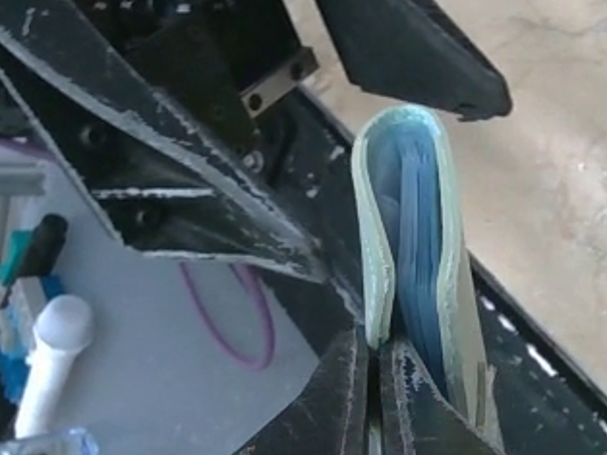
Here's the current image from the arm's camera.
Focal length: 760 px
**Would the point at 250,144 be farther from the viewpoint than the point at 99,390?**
No

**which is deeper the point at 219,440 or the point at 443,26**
The point at 219,440

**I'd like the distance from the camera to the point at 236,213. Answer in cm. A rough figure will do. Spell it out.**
Twenty centimetres

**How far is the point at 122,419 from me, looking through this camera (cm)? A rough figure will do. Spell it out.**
Sixty-eight centimetres

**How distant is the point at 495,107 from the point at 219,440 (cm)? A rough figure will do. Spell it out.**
Thirty-nine centimetres

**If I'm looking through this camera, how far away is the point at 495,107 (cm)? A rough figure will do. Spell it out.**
Twenty-two centimetres

